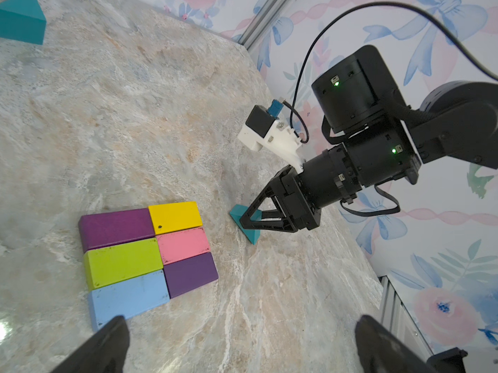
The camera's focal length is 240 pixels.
[request] What is the fingertip distance to the pink brick at (x=183, y=244), in mm? Leave out the unit.
[reply] 174
[request] How far is the purple block at (x=188, y=273) displaced sideways from the gripper fingers, in mm? Leave out the unit. Positive means right.
[reply] -57
[request] how much do we shift the wrist sideways to center the fingers on the yellow block at (x=117, y=263)
Answer in mm. Leave out the unit. Count right as positive.
[reply] -109
[request] Distance from the jaw tips to the yellow block at (x=117, y=263) along the approach axis, in mm? Leave out the unit.
[reply] 95
[request] How far away does the purple block at (x=188, y=273) sit from the point where this was shot, in mm? Leave out the unit.
[reply] 246
